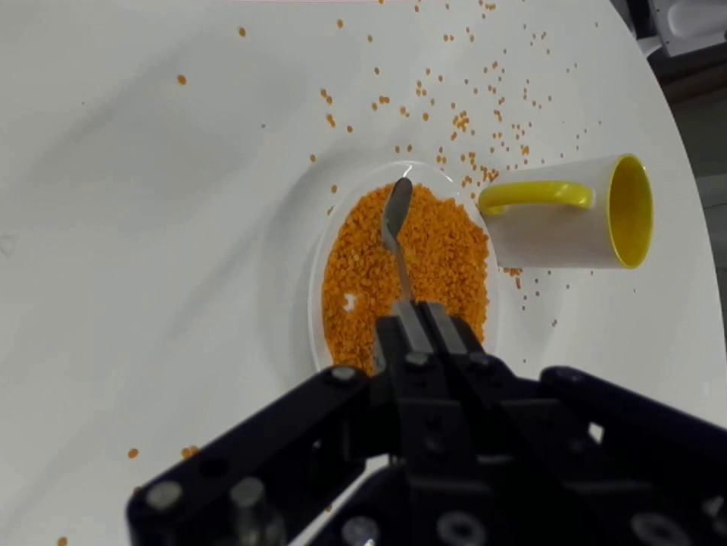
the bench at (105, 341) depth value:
21.9cm
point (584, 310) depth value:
54.9cm
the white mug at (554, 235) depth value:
38.4cm
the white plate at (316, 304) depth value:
30.2cm
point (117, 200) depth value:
22.4cm
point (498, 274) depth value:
40.9cm
